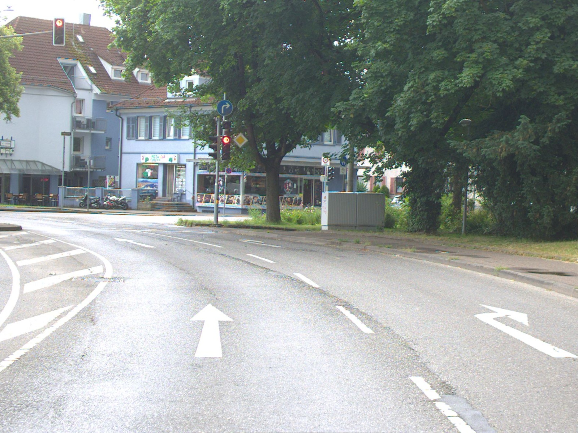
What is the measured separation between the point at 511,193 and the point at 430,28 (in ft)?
14.1

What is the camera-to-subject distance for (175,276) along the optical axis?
801 inches

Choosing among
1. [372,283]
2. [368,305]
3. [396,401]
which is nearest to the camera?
[396,401]

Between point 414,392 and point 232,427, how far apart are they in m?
1.89

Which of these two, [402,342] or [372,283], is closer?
[402,342]

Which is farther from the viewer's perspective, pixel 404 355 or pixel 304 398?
pixel 404 355

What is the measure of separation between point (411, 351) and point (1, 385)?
4.05 metres

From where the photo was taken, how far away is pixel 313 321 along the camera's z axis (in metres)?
14.1

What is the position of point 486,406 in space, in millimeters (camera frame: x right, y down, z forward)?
(1400, 1334, 8747)

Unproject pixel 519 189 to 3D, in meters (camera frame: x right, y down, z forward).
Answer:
(5.45, -0.63, 29.23)

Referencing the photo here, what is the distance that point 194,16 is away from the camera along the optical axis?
3312cm

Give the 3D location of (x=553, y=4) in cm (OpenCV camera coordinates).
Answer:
(585, -466, 2729)

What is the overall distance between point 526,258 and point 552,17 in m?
5.59

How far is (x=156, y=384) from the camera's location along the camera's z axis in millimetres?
9540

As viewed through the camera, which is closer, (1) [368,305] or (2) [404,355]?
(2) [404,355]

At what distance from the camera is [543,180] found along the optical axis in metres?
27.9

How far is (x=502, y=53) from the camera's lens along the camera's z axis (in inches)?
1050

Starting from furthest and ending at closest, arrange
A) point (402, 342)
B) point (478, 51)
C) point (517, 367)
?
point (478, 51) > point (402, 342) > point (517, 367)

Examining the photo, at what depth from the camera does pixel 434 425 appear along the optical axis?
804cm

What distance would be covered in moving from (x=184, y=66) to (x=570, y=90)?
21687 mm

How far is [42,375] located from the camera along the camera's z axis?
9.88 metres

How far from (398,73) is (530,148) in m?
4.63

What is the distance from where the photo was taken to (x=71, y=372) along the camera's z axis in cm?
1001
